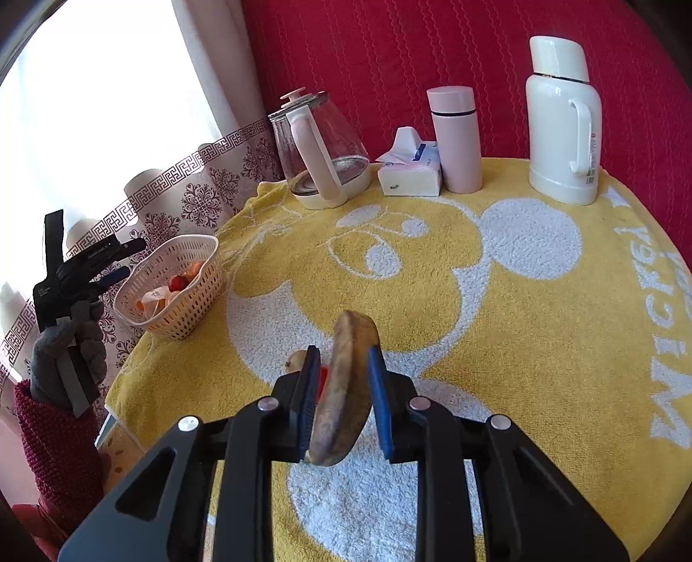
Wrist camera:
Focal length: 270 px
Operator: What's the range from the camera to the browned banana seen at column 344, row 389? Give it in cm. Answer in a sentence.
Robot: The depth of the browned banana seen at column 344, row 389 is 11.5 centimeters.
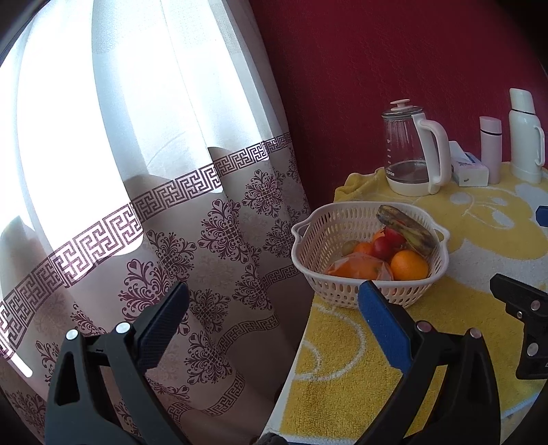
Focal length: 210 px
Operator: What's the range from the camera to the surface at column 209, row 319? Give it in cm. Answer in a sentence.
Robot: The depth of the surface at column 209, row 319 is 45.9 centimeters.
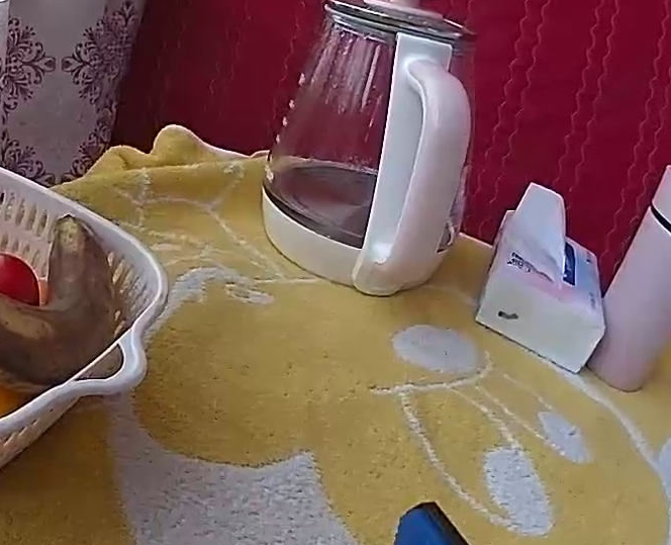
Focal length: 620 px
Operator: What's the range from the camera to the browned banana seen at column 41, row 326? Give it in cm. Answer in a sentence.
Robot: The depth of the browned banana seen at column 41, row 326 is 18.4 centimeters.
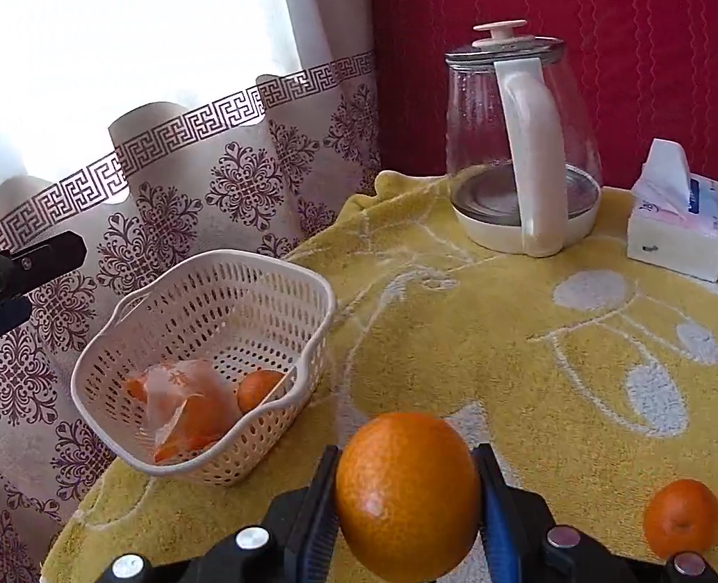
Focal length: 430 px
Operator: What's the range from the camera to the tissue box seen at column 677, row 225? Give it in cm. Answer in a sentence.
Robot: The depth of the tissue box seen at column 677, row 225 is 27.6 centimeters.
